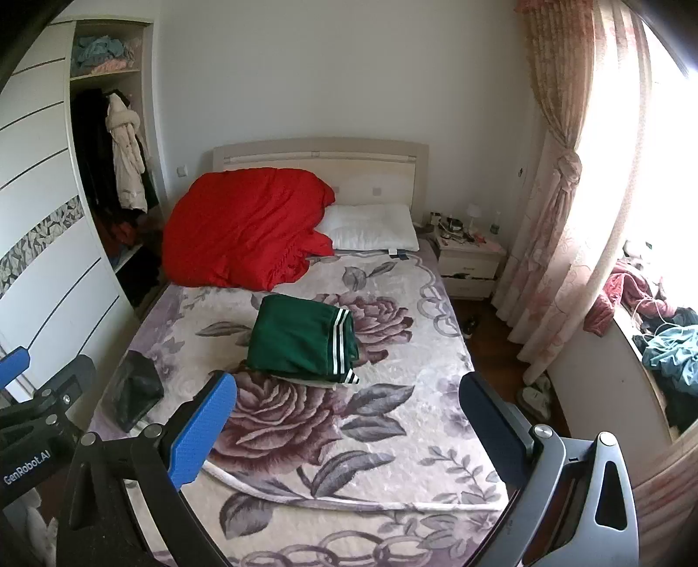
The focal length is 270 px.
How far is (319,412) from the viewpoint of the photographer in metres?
0.755

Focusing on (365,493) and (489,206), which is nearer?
(365,493)

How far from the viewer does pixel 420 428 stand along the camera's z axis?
0.710 metres

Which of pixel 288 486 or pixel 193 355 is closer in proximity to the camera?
pixel 288 486

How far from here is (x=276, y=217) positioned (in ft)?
4.135

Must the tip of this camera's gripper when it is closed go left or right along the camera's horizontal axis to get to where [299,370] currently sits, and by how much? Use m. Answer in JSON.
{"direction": "left", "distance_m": 0.152}

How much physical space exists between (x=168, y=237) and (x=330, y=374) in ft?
3.820

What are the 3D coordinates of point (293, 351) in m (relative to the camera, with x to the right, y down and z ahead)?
(-0.177, 0.180, 0.844)

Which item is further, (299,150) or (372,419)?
(299,150)

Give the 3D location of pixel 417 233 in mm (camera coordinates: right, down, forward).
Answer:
(429, -388, 1613)

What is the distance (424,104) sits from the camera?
1.226 m

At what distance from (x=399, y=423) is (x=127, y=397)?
2.892 ft

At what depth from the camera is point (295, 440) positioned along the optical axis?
677mm

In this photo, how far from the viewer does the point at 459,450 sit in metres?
0.648

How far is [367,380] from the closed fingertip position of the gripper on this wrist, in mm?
761

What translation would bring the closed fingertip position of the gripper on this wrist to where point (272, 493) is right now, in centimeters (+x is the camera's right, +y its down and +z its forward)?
(-19.8, 48.0, 41.3)

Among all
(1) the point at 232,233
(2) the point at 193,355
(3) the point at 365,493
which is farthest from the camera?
(1) the point at 232,233

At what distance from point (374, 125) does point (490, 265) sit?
115.1cm

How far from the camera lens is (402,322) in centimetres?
106.9

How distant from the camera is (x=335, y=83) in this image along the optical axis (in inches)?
46.12

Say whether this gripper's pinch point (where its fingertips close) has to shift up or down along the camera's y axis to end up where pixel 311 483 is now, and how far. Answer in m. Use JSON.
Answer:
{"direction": "down", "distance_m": 0.458}

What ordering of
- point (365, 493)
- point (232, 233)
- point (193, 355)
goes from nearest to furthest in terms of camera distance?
1. point (365, 493)
2. point (193, 355)
3. point (232, 233)

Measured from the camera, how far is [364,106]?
4.119 feet

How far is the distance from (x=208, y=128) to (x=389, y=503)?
205.7 cm

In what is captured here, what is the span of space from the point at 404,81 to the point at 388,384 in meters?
1.537

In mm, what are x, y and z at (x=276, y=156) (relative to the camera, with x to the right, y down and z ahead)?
(-422, -814, 1390)

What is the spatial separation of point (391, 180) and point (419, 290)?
716mm
